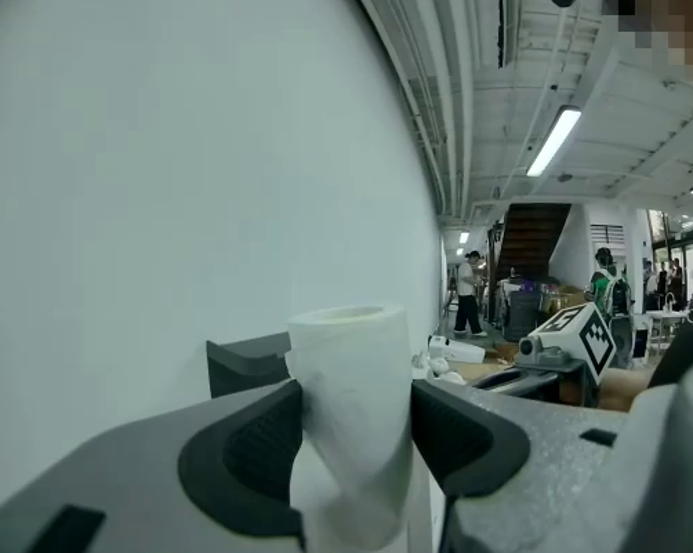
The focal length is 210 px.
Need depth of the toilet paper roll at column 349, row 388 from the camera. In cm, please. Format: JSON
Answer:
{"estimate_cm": 7.1}
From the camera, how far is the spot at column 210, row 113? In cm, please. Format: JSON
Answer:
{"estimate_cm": 21.6}
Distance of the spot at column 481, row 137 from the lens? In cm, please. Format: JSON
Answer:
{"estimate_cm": 189.6}
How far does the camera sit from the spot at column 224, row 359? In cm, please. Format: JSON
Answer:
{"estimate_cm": 20.4}
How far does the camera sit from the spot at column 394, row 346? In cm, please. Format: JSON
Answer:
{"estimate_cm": 7.7}
